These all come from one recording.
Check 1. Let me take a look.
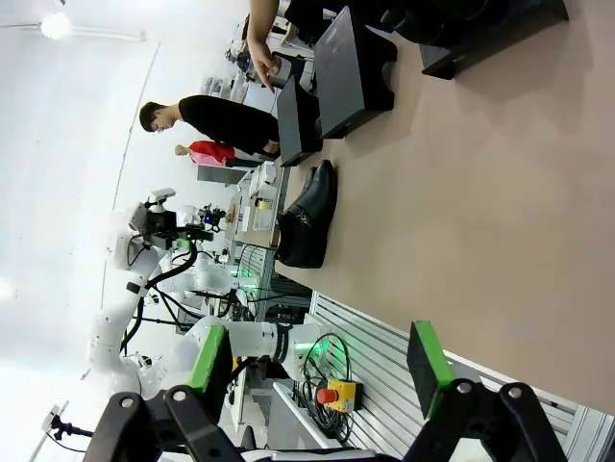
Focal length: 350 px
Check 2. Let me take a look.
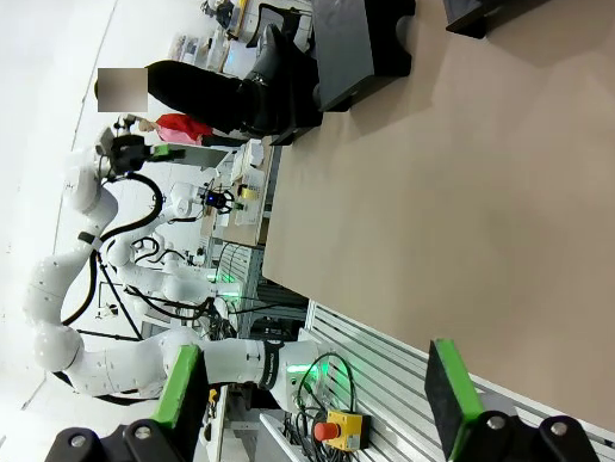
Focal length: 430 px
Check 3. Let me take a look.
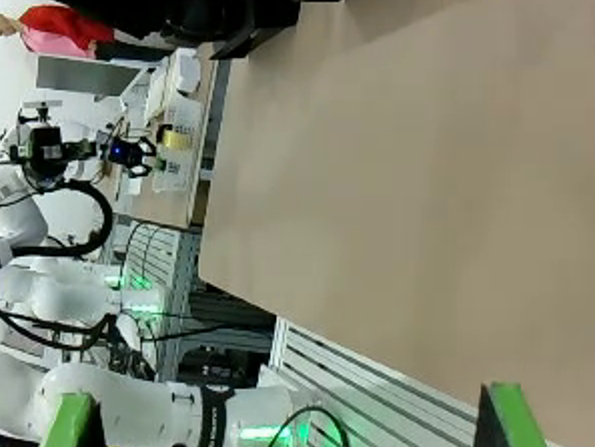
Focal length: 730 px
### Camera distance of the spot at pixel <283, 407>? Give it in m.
1.07 metres.

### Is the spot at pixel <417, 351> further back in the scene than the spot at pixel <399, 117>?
No.

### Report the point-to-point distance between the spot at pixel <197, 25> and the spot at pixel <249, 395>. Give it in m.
0.55 metres.

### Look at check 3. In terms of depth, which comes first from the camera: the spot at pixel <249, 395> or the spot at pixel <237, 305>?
The spot at pixel <249, 395>.

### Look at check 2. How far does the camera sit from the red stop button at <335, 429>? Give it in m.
0.78 metres.

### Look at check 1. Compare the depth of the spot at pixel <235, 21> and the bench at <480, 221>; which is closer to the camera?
The bench at <480, 221>.

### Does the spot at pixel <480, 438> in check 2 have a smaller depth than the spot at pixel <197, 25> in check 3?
Yes.

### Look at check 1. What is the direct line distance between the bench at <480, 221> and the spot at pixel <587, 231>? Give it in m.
0.15 metres.

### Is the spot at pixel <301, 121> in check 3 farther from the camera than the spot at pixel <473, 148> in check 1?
Yes.

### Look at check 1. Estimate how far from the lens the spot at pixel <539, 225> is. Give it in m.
0.30 metres.

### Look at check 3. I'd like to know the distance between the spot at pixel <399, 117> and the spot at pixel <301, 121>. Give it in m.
0.25 metres.

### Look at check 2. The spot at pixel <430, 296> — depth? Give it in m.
0.49 metres.

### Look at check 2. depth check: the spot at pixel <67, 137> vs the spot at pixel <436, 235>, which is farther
The spot at pixel <67, 137>.

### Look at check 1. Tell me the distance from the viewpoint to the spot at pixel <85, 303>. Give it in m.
4.15 metres.

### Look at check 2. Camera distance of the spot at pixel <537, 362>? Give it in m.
0.33 metres.

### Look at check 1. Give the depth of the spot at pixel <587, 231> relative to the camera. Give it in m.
0.24 metres.

